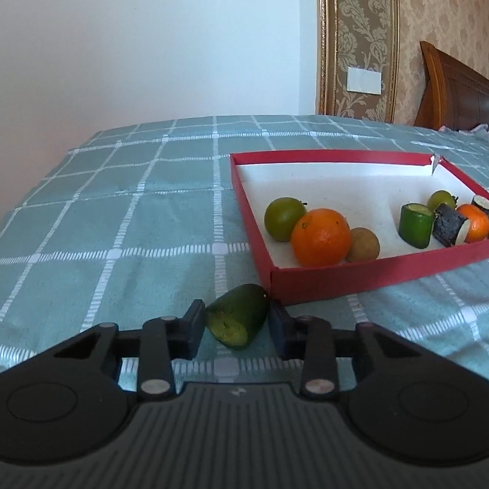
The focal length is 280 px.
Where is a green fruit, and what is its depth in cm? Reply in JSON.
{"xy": [282, 214], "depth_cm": 21.0}
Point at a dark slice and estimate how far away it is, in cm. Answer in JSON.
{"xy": [451, 226], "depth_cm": 20.0}
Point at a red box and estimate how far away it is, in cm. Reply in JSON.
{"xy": [290, 284], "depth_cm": 16.2}
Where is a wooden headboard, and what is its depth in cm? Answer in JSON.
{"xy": [459, 99], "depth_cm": 95.2}
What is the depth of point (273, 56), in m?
0.75
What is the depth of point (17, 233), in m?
0.25
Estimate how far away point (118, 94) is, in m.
0.67
